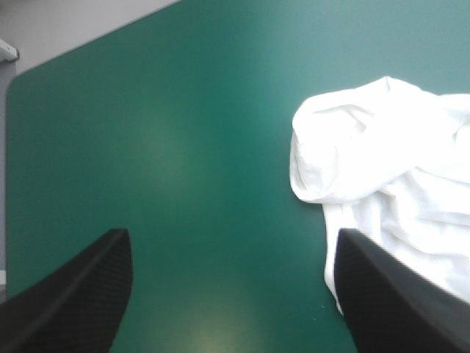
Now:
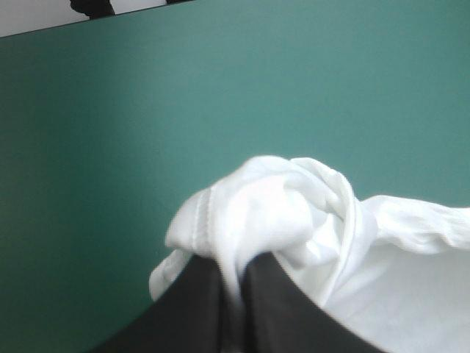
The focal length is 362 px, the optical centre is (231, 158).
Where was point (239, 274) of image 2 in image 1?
moved
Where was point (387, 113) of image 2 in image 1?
out of view
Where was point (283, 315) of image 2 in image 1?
on the gripper
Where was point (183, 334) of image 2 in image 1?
on the gripper
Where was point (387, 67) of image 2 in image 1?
out of view
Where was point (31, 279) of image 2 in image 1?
[202, 192]
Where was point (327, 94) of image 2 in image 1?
out of view
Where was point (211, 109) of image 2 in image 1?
[351, 28]
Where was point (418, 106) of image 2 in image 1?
out of view
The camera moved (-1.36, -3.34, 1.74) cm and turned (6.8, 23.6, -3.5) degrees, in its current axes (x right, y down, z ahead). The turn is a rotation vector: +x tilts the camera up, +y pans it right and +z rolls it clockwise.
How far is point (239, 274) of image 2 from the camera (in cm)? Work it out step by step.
Same point in image 1: it moved, so can't triangulate
Depth ≈ 9.3 cm
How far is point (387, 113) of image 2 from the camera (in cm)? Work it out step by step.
Same point in image 1: out of view, so can't triangulate
Depth ≈ 44.5 cm
